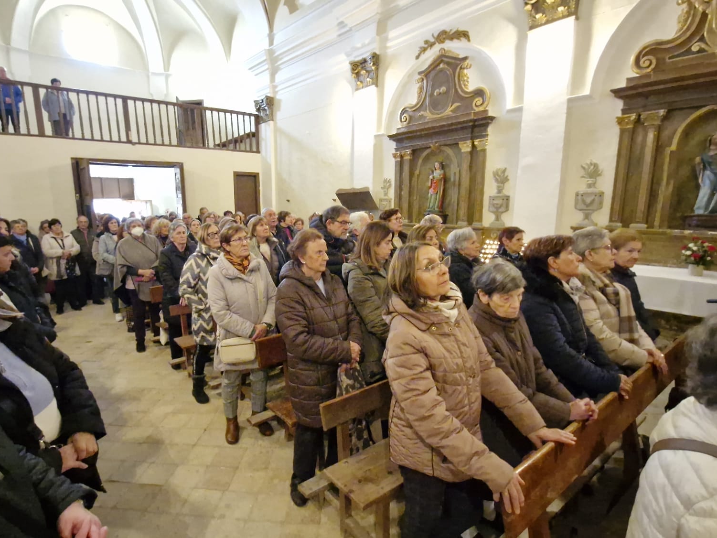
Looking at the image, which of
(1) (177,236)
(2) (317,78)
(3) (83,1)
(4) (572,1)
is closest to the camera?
(1) (177,236)

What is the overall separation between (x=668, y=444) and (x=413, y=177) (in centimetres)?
764

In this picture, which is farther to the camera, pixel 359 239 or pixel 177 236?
pixel 177 236

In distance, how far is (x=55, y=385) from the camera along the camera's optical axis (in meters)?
1.48

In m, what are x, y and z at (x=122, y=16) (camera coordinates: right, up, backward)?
(-8.41, 8.94, -12.49)

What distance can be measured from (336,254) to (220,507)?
81.1 inches

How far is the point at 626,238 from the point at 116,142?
10.0m

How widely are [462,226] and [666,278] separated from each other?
310cm

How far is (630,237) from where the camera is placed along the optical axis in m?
3.09

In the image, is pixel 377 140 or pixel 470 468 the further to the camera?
pixel 377 140

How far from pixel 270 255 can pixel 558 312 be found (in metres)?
2.78

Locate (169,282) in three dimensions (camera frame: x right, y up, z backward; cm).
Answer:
(-207, -15, -391)

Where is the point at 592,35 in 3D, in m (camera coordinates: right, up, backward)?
(3.35, 3.41, -6.00)

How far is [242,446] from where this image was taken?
2.83 metres

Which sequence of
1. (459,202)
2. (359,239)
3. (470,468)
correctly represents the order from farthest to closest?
1. (459,202)
2. (359,239)
3. (470,468)

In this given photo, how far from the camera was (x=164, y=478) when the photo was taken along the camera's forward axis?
2.45 metres

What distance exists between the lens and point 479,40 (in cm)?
704

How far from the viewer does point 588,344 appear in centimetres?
247

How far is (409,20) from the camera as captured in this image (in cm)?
781

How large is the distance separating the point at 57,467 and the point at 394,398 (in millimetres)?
1366

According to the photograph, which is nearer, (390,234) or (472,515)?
(472,515)

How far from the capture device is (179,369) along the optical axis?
13.4ft

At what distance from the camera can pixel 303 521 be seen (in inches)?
86.3
